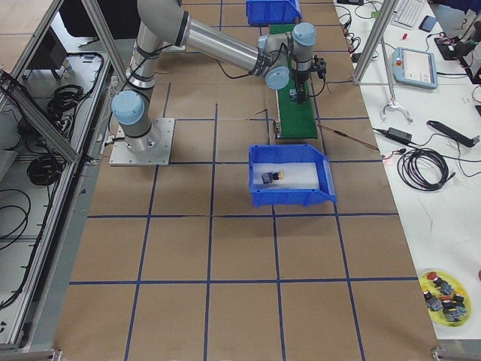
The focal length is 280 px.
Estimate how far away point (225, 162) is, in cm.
118.4
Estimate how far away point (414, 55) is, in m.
1.589
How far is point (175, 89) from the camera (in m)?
1.400
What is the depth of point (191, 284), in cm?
94.0
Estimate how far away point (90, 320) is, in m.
0.889
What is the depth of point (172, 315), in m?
0.896
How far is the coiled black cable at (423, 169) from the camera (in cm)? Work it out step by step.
Endpoints: (409, 150), (437, 188)
Real span ≈ 20.1 cm
Apparent span = √((437 − 409)² + (188 − 150)²) = 47 px
Distance from the camera = focal length × real span ÷ apparent span = 280 × 20.1 ÷ 47 = 119.7 cm
